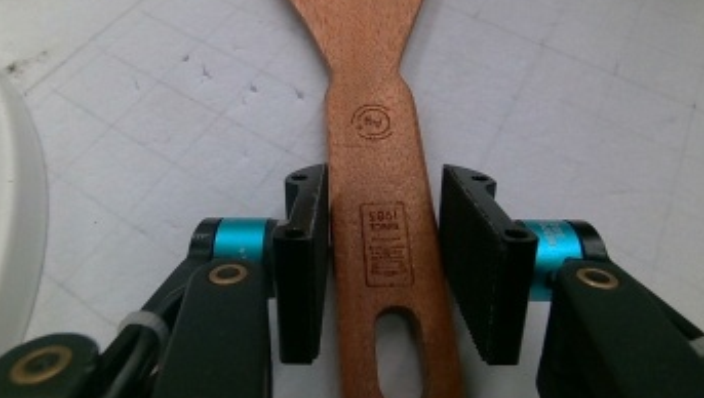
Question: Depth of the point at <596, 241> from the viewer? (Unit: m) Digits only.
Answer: 0.077

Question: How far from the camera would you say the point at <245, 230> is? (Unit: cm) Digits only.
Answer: 7.8

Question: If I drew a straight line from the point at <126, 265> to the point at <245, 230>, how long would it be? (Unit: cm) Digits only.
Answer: 4.7

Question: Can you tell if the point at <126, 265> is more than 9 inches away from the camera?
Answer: no

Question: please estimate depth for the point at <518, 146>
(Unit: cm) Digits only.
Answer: 12.7

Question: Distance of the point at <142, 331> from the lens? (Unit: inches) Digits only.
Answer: 2.5

